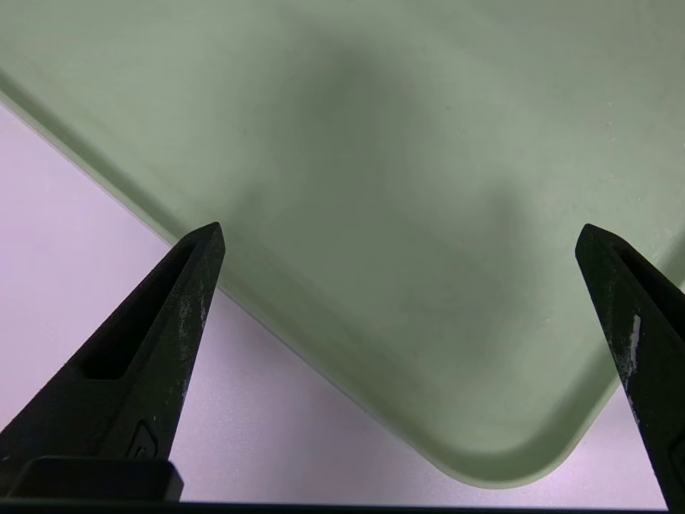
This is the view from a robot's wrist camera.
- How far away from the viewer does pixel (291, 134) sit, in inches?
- 7.4 in
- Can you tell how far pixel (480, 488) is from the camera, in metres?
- 0.164 m
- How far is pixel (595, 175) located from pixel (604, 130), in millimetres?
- 20 mm
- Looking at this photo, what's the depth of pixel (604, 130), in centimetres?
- 18.9 cm
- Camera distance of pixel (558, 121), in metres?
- 0.189 m
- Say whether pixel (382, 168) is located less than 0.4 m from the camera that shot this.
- yes
